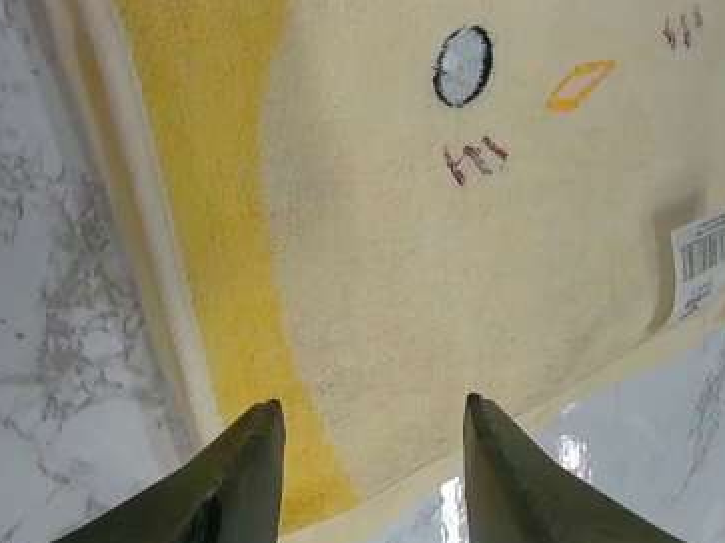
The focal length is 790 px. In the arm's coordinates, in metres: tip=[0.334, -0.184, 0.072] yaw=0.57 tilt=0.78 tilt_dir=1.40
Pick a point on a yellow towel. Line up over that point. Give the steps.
Yellow towel: at (439, 105)
Spot straight below the gripper: (249, 338)
Offset right in the image ~ 0.055 m
Offset up in the image ~ 0.053 m
Image right, in the arm's axes = (cos(yaw), sin(yaw)) = (cos(0.57), sin(0.57)) = (0.842, 0.540)
Image up, in the arm's axes = (-sin(yaw), cos(yaw)) = (-0.540, 0.842)
Move = offset right * image right + offset up * image up = 0.055 * (0.842, 0.540) + 0.053 * (-0.540, 0.842) = (0.018, 0.074) m
Target = tip + move = (0.334, -0.184) + (0.018, 0.074) = (0.352, -0.110) m
Length of the move = sqrt(0.018**2 + 0.074**2) = 0.076 m
Lined up before the move (within 0.02 m)? 0.076 >= 0.02, so no
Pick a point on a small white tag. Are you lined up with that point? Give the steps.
Small white tag: at (701, 245)
Spot straight below the gripper: (249, 338)
Offset right in the image ~ 0.170 m
Offset up in the image ~ 0.000 m
Image right, in the arm's axes = (cos(yaw), sin(yaw)) = (cos(0.57), sin(0.57)) = (0.842, 0.540)
Image up, in the arm's axes = (-sin(yaw), cos(yaw)) = (-0.540, 0.842)
Move = offset right * image right + offset up * image up = 0.170 * (0.842, 0.540) + 0.000 * (-0.540, 0.842) = (0.143, 0.092) m
Target = tip + move = (0.334, -0.184) + (0.143, 0.092) = (0.477, -0.092) m
Length of the move = sqrt(0.143**2 + 0.092**2) = 0.170 m
Lined up (within 0.02 m)? 0.170 >= 0.02, so no
